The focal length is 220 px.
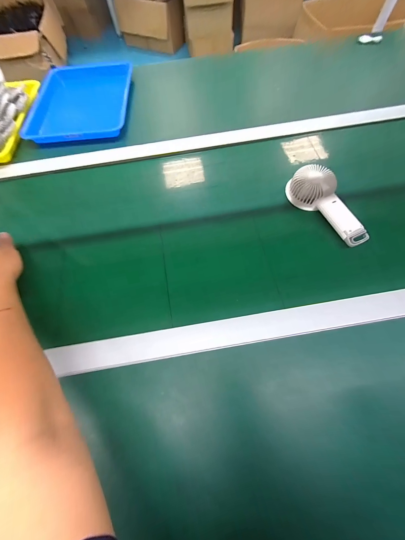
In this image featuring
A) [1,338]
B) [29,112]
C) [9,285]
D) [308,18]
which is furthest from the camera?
[308,18]

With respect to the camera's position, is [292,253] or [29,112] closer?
[292,253]

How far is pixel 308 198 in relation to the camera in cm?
41.6

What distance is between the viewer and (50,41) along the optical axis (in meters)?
1.66

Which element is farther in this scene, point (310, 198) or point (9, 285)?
point (310, 198)

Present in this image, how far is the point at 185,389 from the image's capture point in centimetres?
50.1

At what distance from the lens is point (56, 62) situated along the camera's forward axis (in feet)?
5.67

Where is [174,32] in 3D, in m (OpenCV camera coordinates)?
(-0.250, -2.132, 1.954)

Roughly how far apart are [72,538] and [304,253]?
0.48 m

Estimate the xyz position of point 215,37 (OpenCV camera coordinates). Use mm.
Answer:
(101, -1835, 1718)

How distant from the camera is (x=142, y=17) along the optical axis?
1912 mm

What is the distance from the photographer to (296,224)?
1.470 ft

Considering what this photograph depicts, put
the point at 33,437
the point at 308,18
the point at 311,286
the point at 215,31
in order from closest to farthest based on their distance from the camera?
1. the point at 33,437
2. the point at 311,286
3. the point at 308,18
4. the point at 215,31

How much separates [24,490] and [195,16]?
8.454 feet

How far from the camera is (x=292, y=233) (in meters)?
0.46

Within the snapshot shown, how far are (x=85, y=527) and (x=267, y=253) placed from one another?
453mm

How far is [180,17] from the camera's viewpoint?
186.3 centimetres

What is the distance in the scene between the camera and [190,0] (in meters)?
1.55

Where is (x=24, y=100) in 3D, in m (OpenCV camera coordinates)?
(-0.461, -0.439, 0.564)

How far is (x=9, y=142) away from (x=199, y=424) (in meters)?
0.79

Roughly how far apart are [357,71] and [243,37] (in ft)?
4.79

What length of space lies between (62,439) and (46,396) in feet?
0.15

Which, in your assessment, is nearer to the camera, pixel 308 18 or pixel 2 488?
pixel 2 488
